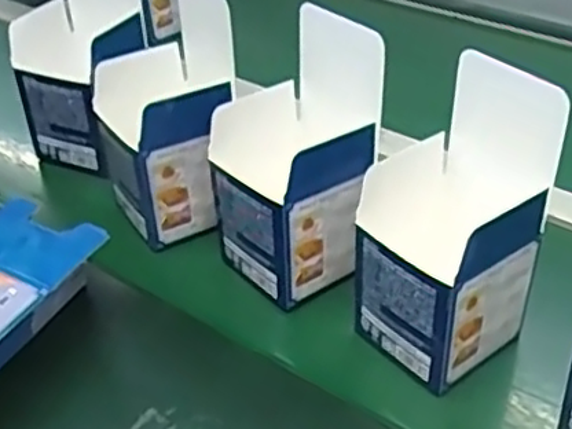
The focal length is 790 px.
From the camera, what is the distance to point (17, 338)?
21.11 inches

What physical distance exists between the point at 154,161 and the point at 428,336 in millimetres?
233

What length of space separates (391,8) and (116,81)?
15.39 inches

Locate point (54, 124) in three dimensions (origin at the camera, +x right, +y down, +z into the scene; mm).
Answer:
(-198, -77, 689)

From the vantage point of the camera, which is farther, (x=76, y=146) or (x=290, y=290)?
(x=76, y=146)

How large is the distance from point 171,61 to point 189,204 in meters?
0.114

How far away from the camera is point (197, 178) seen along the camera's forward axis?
59.4 centimetres

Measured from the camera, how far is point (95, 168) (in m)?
0.693

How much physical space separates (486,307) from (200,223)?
23.9cm

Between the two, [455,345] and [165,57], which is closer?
[455,345]

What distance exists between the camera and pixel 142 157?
566 mm

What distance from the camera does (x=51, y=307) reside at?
1.823 feet

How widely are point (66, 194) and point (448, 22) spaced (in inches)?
17.32

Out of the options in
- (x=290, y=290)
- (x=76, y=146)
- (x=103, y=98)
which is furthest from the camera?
(x=76, y=146)

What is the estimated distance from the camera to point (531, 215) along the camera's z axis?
0.458 metres

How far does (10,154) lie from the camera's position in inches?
28.75

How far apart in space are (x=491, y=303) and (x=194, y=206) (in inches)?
9.49

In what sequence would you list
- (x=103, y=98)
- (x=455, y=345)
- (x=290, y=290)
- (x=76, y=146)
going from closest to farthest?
(x=455, y=345) → (x=290, y=290) → (x=103, y=98) → (x=76, y=146)

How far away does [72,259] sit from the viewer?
515mm

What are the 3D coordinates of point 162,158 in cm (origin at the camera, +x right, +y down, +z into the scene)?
(-8.8, -4.0, 57.3)

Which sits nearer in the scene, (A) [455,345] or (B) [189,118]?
(A) [455,345]

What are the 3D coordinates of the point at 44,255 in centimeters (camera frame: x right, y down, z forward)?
(-15.7, 2.6, 52.3)

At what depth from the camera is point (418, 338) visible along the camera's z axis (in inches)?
18.97
